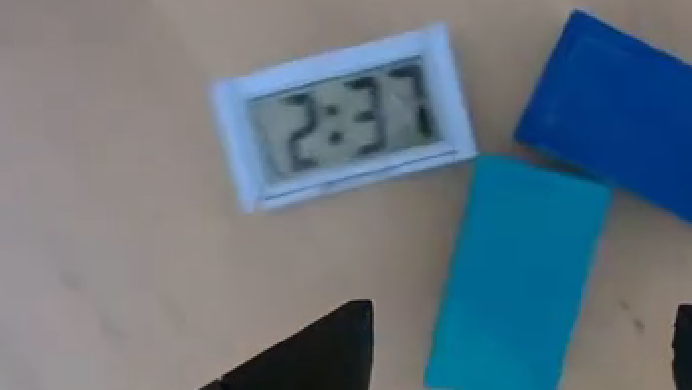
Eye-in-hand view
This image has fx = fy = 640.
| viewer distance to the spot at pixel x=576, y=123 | 156 millimeters |
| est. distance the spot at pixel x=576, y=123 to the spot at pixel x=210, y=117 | 103 millimeters |
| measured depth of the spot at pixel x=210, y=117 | 194 millimeters |
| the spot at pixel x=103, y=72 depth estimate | 200 millimeters |
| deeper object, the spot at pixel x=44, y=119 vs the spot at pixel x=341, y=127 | the spot at pixel x=44, y=119 |
